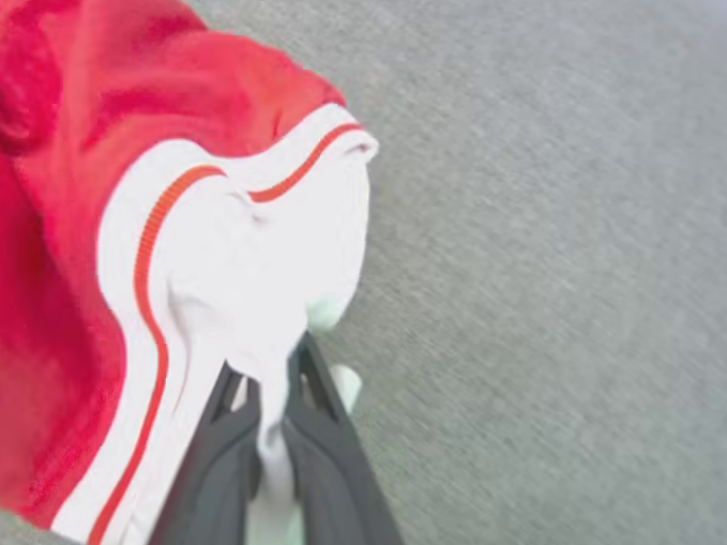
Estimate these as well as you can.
Tell me how far into the scene the spot at pixel column 597, row 235 sits, measured from the camera.
204 mm
If I'm looking through this camera, how far away is the spot at pixel column 515, row 135?
206 mm
Going by depth from the camera, is the spot at pixel column 626, row 81 the nearer one relative to the spot at pixel column 526, row 404?
no
What is the depth value of the spot at pixel column 419, row 308?
177 mm
If you measured straight from the spot at pixel column 526, row 404 to the spot at pixel column 419, row 308 with a ruler, what would you get?
47 mm
Say the depth of the spot at pixel column 635, row 516.
182 mm
